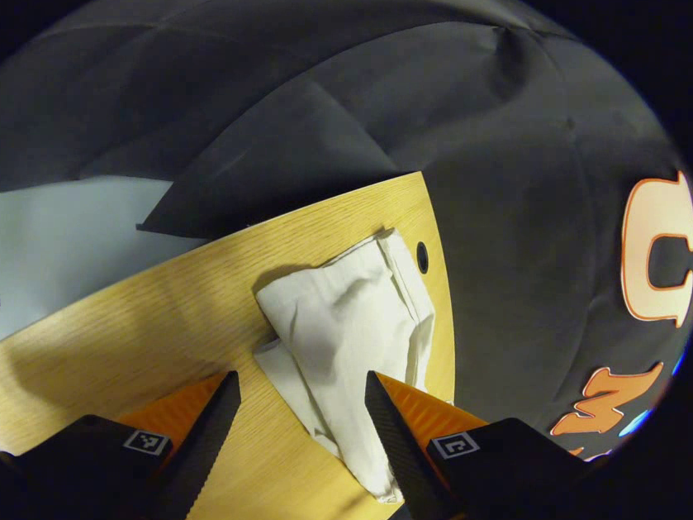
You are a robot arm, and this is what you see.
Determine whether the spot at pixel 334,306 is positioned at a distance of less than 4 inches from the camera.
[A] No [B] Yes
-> A
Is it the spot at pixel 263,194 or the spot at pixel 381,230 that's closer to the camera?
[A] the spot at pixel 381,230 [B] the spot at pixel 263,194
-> A
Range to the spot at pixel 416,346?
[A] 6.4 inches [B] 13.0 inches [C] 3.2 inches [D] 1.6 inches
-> B
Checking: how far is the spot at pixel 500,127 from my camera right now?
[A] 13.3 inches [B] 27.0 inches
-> A
